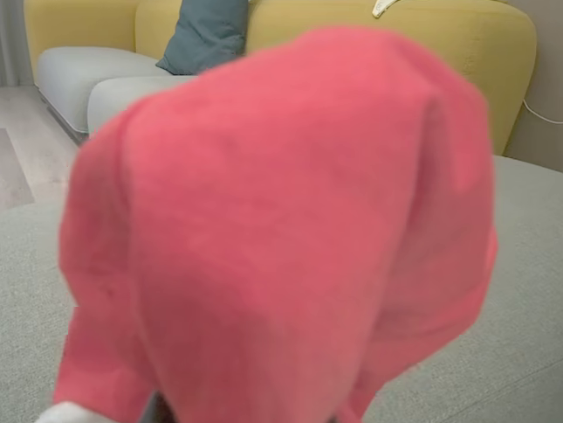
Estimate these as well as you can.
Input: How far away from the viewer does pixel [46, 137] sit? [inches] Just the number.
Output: 78.6
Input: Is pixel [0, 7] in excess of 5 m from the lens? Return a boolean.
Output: False
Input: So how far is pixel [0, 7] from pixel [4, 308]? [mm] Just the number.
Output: 3595
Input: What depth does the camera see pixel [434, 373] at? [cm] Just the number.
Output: 36.0
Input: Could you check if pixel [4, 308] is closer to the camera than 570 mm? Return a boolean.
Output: True
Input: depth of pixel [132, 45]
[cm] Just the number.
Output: 276.6
